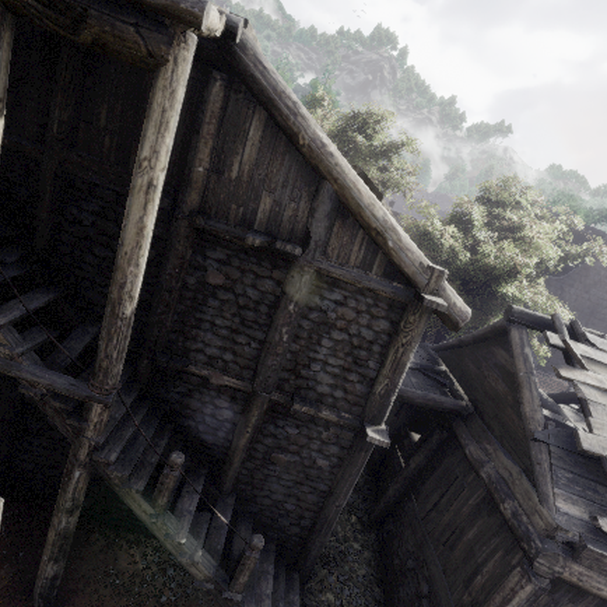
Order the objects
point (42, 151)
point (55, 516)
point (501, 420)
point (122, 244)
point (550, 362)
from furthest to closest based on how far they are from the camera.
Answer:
point (550, 362) → point (501, 420) → point (42, 151) → point (55, 516) → point (122, 244)

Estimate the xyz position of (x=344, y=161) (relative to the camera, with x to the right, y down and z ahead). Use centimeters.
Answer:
(68, -246, 821)

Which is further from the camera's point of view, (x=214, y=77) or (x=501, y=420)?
(x=501, y=420)

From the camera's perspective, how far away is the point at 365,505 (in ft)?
44.9

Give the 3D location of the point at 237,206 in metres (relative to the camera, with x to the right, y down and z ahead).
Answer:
(-1.26, -1.76, 8.35)

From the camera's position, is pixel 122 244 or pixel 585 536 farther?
pixel 585 536

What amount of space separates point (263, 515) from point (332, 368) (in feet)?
13.5

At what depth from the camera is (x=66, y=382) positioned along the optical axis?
6731mm

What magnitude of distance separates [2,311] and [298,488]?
7020 mm

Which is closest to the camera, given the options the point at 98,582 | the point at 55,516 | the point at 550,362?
the point at 55,516

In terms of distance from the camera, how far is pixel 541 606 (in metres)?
8.17

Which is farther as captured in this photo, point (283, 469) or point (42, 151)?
point (283, 469)

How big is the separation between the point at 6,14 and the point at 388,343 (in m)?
7.74

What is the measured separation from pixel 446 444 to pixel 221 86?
1021 centimetres

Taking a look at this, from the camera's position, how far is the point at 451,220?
62.5ft

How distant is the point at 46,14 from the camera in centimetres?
554

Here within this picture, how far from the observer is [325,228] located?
27.6 feet

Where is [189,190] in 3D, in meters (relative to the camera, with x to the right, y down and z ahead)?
(-2.08, -2.00, 8.12)

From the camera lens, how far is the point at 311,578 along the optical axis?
10887 mm

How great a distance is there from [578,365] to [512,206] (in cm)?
1361

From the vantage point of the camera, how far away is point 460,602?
8.90m

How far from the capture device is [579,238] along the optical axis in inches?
1385

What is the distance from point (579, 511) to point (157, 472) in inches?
336
